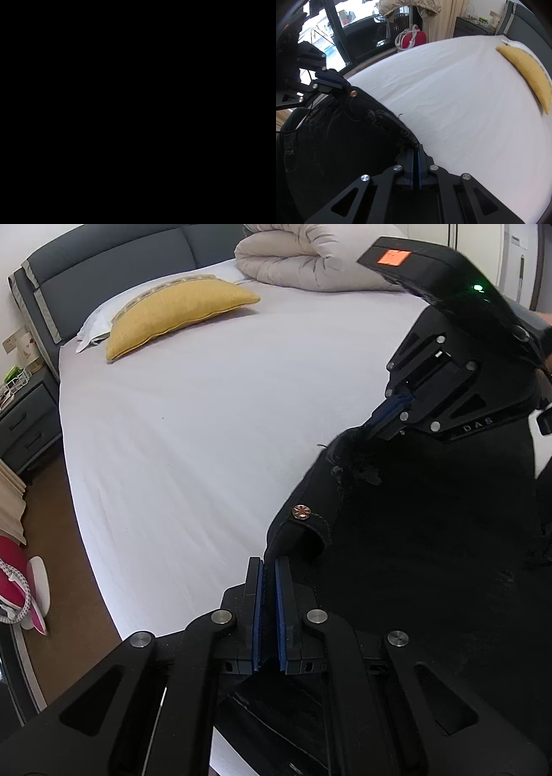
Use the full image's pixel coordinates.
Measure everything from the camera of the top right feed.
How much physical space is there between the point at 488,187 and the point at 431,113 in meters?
0.178

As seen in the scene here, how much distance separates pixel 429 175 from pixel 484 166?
145mm

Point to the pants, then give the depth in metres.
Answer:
(336, 138), 0.145 metres

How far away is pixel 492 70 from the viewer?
24.6 cm

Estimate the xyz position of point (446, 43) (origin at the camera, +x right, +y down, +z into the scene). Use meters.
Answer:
(0.112, -0.258, 0.288)

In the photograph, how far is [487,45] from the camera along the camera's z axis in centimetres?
32.5

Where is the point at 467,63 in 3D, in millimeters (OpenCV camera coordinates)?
(149, -155, 246)

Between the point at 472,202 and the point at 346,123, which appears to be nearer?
the point at 472,202

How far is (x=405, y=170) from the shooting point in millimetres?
73

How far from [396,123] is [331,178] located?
15.3cm

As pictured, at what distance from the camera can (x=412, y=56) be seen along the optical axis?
248mm

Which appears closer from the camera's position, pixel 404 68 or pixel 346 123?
pixel 346 123

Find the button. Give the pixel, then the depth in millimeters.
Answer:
[353,93], 107 millimeters

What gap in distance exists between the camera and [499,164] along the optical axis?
0.477 feet

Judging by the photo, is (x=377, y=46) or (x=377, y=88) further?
(x=377, y=46)

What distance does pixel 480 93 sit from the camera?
206 millimetres

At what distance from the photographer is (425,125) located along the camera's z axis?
176mm

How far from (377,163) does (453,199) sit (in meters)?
0.119

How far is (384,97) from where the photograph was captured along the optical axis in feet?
0.651
